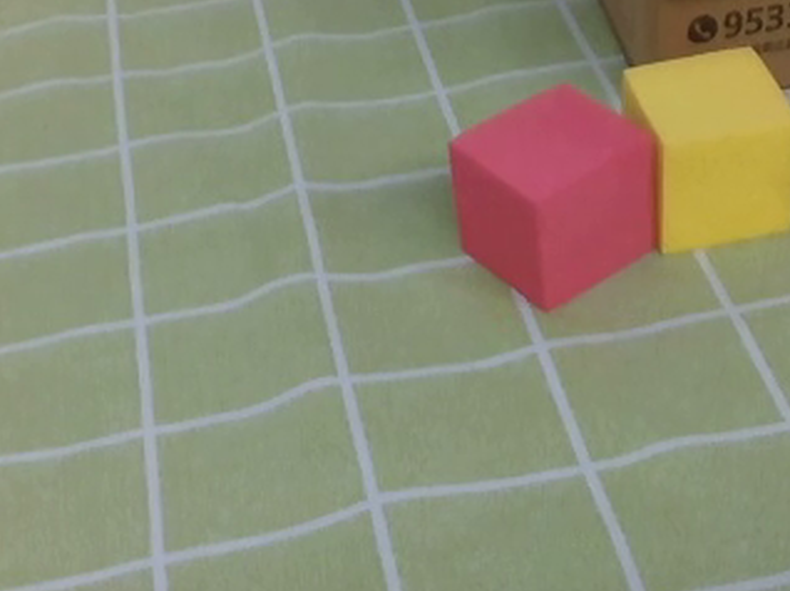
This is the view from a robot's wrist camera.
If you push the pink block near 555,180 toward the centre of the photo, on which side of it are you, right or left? right
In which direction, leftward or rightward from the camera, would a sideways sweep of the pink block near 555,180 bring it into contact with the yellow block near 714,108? rightward
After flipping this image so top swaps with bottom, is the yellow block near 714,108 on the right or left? right
